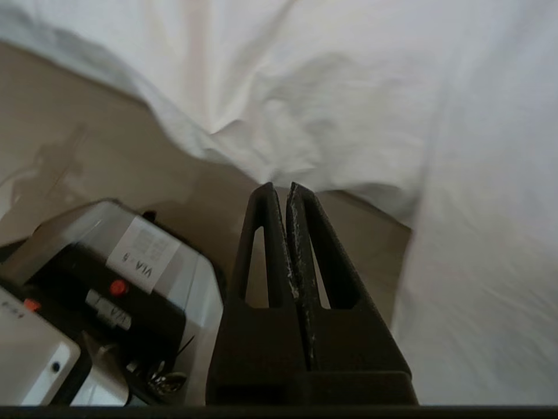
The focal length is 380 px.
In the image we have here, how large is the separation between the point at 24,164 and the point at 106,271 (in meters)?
0.585

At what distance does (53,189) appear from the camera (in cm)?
97.6

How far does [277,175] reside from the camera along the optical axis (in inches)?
14.74

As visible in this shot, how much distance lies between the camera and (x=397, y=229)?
846 mm

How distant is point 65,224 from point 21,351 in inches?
15.21

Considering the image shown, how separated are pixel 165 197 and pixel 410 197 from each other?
2.388ft

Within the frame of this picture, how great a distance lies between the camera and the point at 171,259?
0.649 m

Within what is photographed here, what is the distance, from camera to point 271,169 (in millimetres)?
374

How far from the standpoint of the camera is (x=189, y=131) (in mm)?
342

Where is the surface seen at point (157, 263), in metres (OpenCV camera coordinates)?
(-0.215, 0.094, 0.648)

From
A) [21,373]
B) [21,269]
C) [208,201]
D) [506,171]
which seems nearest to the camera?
[506,171]

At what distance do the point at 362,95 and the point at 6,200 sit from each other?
1072 millimetres

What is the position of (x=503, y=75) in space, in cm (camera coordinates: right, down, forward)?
(13.0, -7.8, 22.5)

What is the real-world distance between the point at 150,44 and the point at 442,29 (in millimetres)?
228

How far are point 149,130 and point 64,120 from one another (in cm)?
26.1

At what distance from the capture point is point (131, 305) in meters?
0.632

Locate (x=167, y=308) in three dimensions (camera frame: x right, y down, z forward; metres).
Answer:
(-0.190, 0.168, 0.626)

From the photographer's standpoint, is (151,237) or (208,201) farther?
(208,201)

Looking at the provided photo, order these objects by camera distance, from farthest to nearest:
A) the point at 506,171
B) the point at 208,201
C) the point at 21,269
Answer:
1. the point at 208,201
2. the point at 21,269
3. the point at 506,171

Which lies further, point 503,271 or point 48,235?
point 48,235

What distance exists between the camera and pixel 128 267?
651mm

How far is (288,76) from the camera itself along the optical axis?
1.038 ft
